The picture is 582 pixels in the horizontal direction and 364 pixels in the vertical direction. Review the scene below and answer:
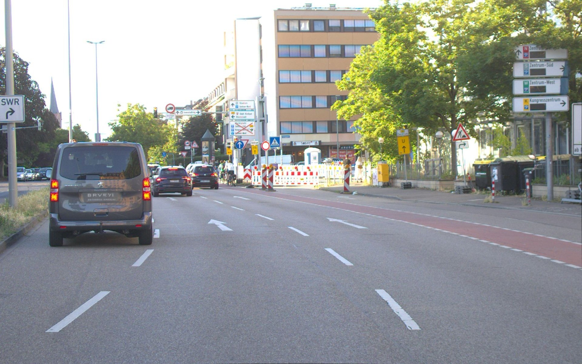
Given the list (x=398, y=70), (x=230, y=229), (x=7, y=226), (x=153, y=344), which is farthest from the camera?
(x=398, y=70)

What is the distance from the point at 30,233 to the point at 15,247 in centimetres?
337

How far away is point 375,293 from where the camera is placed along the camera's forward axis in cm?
1195

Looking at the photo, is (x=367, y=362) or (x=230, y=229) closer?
(x=367, y=362)

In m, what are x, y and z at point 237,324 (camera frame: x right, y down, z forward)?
(-0.47, 1.35, 9.62)

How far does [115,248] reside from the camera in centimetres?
1787

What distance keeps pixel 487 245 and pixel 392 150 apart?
4455cm

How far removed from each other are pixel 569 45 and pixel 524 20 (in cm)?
447

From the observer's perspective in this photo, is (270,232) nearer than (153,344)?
No

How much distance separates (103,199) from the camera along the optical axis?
17.9 m

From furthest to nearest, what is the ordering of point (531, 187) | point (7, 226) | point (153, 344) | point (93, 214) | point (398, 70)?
1. point (398, 70)
2. point (531, 187)
3. point (7, 226)
4. point (93, 214)
5. point (153, 344)

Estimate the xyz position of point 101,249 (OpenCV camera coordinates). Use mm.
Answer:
(-3223, 1208, 17832)

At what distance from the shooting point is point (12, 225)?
69.5ft

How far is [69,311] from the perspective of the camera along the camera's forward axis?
34.5 feet

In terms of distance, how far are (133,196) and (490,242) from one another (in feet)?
21.6

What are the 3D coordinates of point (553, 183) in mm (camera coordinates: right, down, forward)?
(9235, 165, 36346)

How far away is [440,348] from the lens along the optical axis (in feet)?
27.8

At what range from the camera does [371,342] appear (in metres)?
8.71

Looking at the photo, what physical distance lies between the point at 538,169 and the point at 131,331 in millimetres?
29911

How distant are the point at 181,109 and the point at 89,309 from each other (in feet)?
217

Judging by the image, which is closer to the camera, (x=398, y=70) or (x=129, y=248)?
(x=129, y=248)

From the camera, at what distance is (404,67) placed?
161ft

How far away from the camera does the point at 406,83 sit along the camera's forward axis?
48553mm
